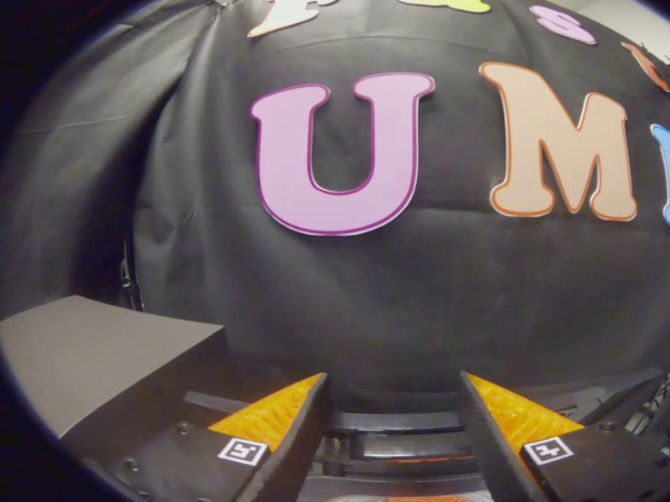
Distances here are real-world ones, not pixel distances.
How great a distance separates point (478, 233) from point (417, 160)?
0.149 metres

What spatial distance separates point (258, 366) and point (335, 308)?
24.3 centimetres

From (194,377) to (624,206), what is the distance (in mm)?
648

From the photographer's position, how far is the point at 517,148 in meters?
0.303

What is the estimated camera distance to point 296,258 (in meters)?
0.457

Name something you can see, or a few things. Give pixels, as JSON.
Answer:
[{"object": "washing machine", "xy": [396, 443]}]

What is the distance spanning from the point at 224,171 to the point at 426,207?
0.361 m

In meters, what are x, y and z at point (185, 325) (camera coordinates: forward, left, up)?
(0.252, 0.160, -0.082)

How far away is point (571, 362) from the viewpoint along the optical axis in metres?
0.341

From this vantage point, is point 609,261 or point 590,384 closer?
point 609,261

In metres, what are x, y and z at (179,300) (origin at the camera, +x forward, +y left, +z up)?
(0.506, 0.326, -0.104)

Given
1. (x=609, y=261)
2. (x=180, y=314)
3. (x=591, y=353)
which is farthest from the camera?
(x=180, y=314)

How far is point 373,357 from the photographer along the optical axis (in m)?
0.442

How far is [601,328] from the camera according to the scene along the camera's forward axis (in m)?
0.318

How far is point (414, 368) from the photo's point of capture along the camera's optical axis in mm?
424

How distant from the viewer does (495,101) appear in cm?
30.7

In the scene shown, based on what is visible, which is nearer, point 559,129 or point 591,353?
point 559,129

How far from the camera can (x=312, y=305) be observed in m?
0.461
